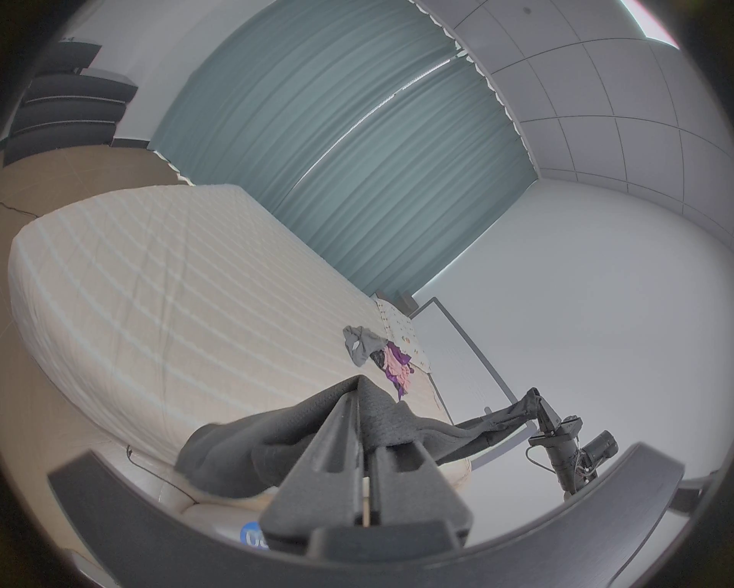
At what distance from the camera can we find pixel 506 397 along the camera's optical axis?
97.4 cm

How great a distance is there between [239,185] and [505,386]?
258.7 cm

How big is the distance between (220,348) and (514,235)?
235.2 centimetres

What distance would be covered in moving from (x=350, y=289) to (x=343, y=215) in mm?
723

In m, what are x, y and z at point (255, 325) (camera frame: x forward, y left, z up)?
(0.565, 0.345, -0.097)

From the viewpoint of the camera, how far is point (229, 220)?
0.826 m

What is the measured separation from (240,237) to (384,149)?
1436 mm

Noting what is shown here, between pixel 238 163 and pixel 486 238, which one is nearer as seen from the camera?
pixel 238 163

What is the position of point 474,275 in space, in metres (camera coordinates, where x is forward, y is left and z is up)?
(1.788, -1.063, 0.181)

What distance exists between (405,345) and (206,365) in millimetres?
1217

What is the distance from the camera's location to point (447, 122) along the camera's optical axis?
1.424 m

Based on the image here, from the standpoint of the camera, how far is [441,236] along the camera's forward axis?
2.010 m

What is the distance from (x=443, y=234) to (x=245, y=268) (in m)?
1.911

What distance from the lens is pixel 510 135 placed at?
4.910 feet

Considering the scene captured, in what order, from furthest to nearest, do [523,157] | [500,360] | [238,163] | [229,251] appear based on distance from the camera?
[523,157], [238,163], [500,360], [229,251]

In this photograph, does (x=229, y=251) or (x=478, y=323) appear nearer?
(x=229, y=251)

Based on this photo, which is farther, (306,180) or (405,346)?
(306,180)

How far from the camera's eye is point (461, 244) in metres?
2.085

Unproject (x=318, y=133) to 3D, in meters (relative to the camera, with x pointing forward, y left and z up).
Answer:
(1.364, 0.404, 1.358)

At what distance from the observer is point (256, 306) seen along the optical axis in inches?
24.49

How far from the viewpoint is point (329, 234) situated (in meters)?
1.829

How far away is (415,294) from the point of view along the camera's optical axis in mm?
2289

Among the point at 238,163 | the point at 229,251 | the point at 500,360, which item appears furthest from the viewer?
the point at 238,163
